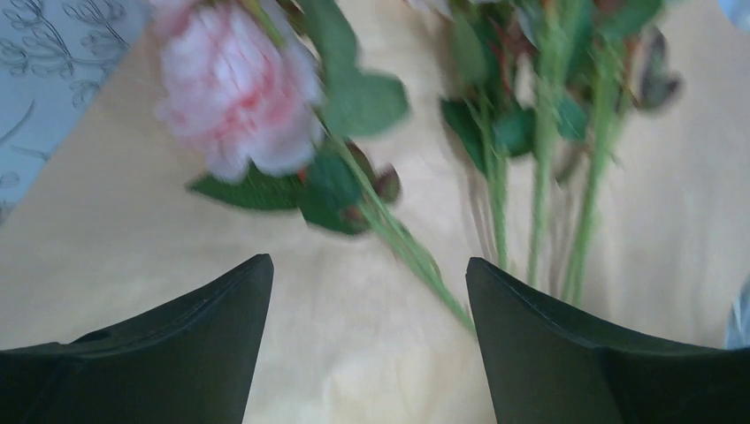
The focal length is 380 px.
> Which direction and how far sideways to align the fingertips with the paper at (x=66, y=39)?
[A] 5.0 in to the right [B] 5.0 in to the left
[B]
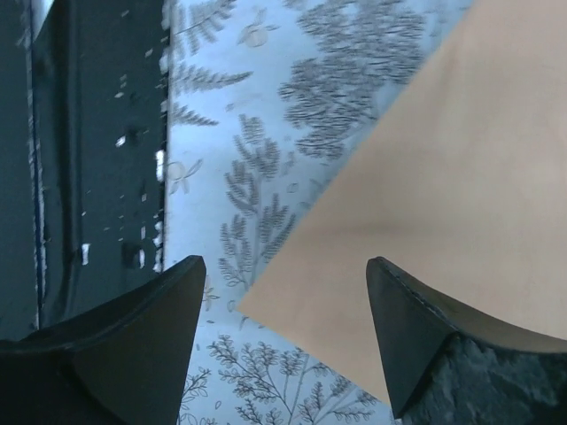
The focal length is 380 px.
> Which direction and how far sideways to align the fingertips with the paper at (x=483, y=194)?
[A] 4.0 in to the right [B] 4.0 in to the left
[A]
